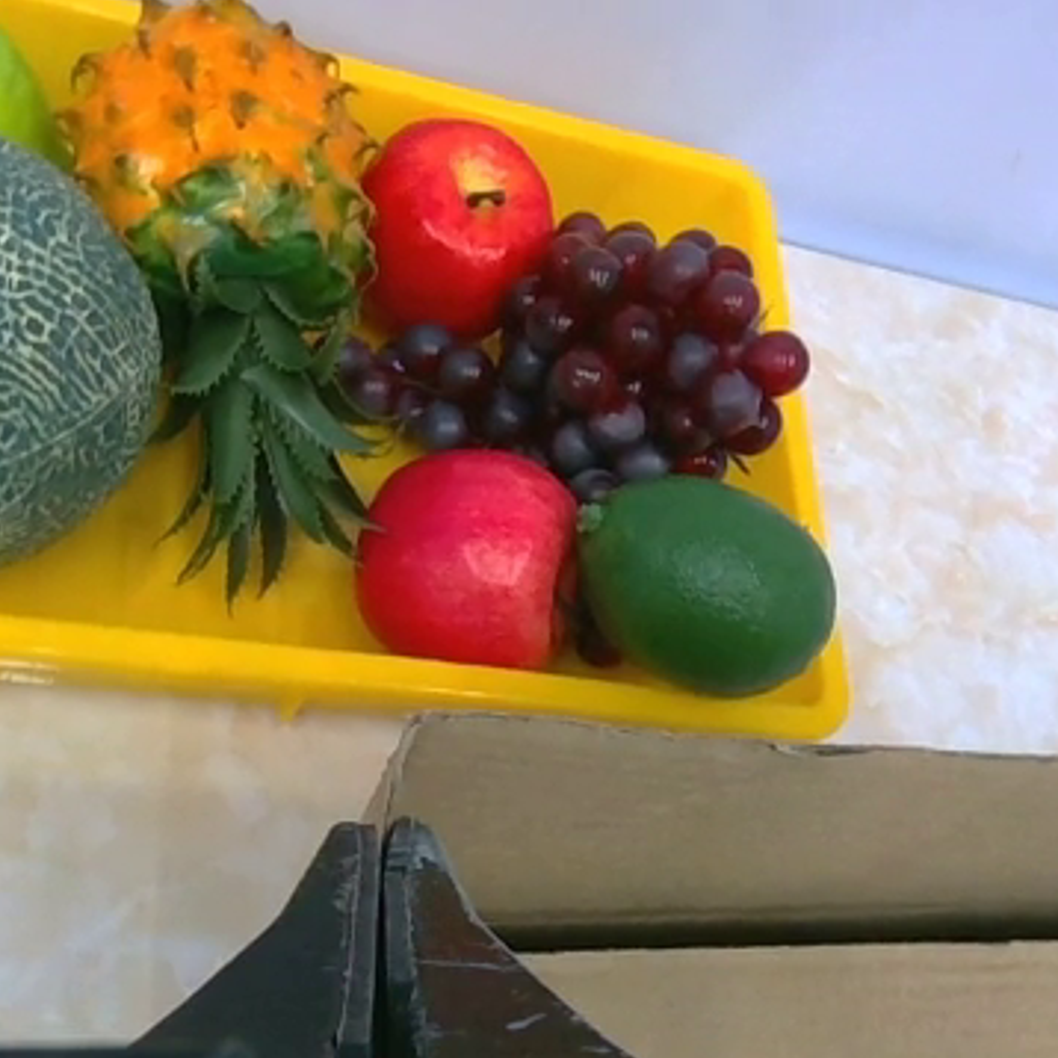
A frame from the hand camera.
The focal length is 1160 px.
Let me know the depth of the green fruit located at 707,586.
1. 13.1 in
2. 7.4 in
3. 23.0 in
1.
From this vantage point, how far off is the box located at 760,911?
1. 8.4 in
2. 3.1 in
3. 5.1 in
1.
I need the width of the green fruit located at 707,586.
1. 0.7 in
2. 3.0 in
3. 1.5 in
2.
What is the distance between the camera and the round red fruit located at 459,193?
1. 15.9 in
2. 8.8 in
1.
